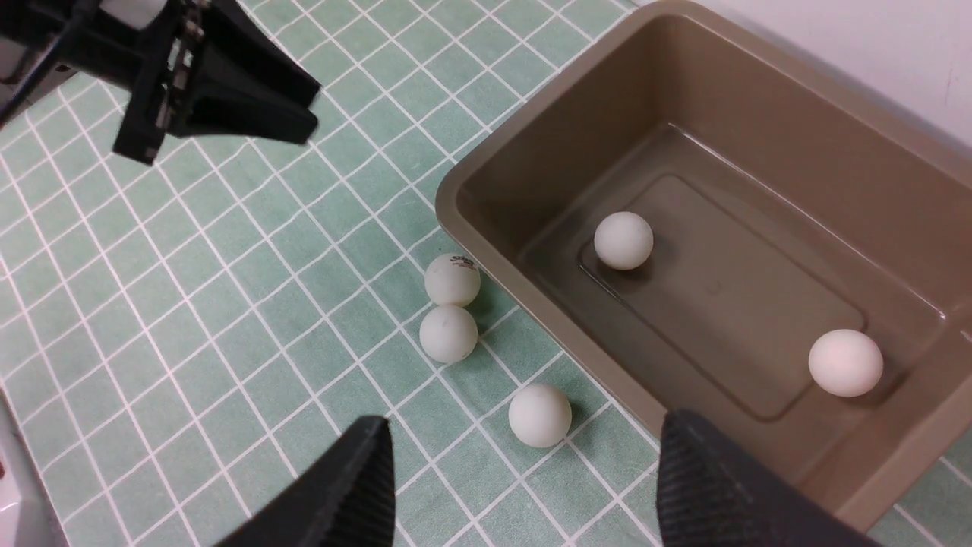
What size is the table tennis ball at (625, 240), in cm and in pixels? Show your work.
Real size ~ 4.1 cm
Edges: (593, 240), (653, 240)
Size in pixels = 653 - 593 = 60 px
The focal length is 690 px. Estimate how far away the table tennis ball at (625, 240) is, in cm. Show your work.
Depth = focal length * real size / size in pixels = 690 * 4.1 / 60 = 47.1 cm
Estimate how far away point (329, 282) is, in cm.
54.0
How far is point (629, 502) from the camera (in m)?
0.425
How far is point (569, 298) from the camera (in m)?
0.493
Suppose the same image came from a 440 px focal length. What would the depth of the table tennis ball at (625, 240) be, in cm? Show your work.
Depth = focal length * real size / size in pixels = 440 * 4.1 / 60 = 30.1 cm
